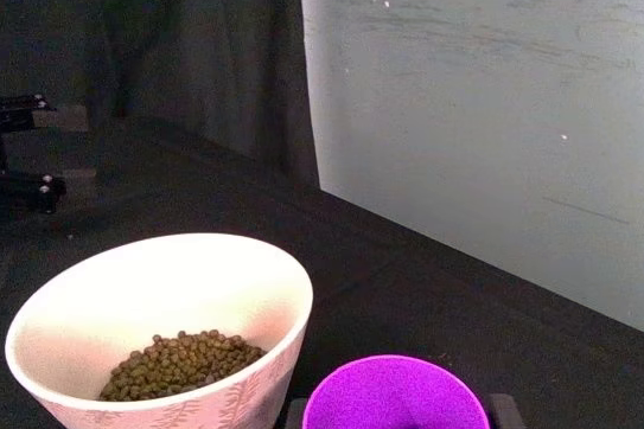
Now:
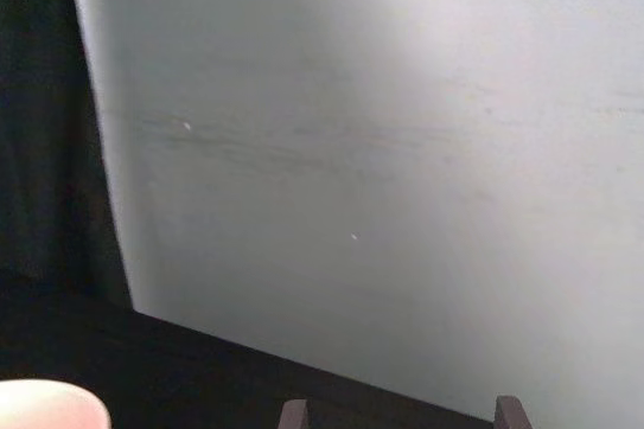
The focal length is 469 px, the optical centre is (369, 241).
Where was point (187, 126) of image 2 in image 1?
[387, 3]
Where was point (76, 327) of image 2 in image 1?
[278, 201]
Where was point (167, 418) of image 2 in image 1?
[361, 300]
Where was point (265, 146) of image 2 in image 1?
[470, 24]
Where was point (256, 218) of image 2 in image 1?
[451, 109]
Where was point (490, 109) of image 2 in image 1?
out of view
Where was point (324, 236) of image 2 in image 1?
[527, 133]
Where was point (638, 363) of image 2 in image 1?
out of view
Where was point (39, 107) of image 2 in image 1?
out of view
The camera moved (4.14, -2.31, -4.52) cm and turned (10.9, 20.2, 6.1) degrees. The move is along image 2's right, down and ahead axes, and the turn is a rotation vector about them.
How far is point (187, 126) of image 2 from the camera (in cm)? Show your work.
In image 1: (387, 3)
Lens distortion: small
Corrected for the turn = (387, 3) rotated by (-10.9, -20.2, -6.1) degrees = (201, 105)
Parallax in y = 105 - 126 = -21 px
Pixels from centre = 105 - 241 = -136 px
Depth = (focal length * move down - pixels from centre * move ahead) / parallax = (469 * (-2.31) - (-136) * (-4.52)) / (-21) = (-1083.39 - 614.72) / (-21) = -1698.11 / (-21) = 80.9 cm
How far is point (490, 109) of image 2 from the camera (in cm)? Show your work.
In image 1: out of view, so can't triangulate
Estimated depth ≈ 61.9 cm
